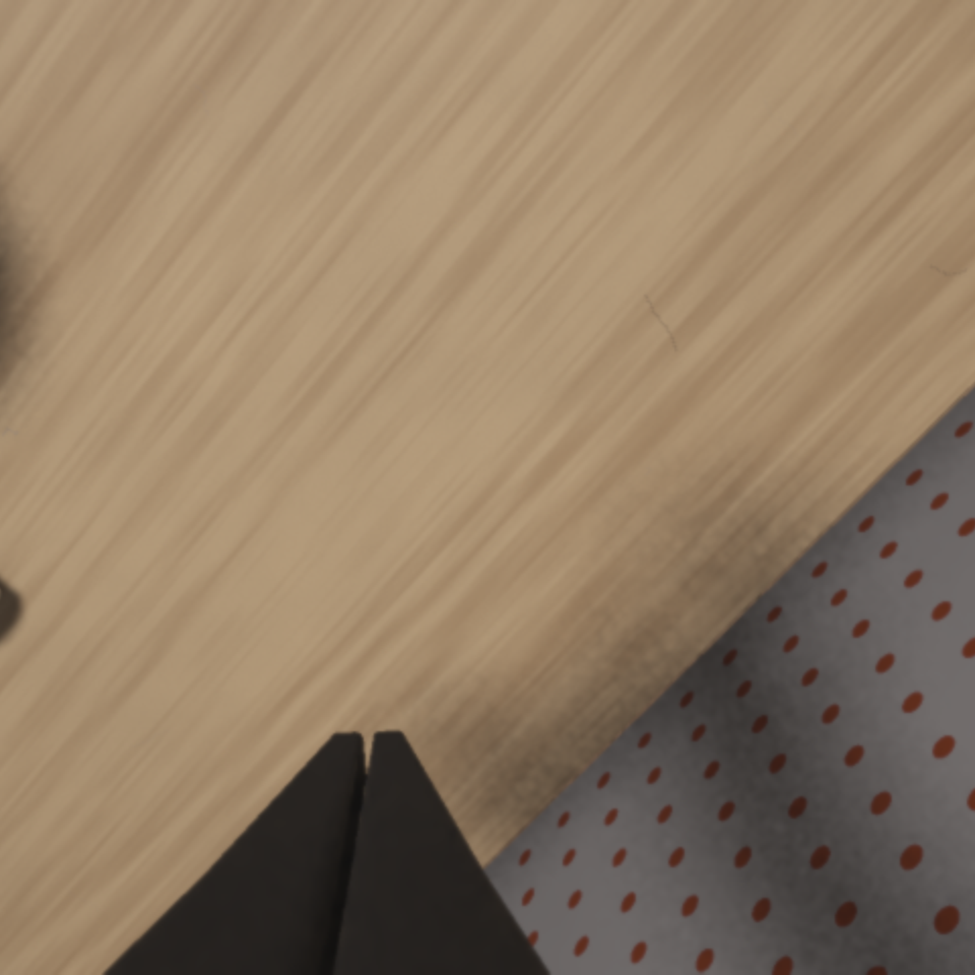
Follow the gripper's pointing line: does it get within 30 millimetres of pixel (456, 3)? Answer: no
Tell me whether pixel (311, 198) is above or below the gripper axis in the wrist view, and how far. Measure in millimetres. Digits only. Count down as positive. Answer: -29
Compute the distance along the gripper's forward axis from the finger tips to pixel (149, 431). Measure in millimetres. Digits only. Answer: 170
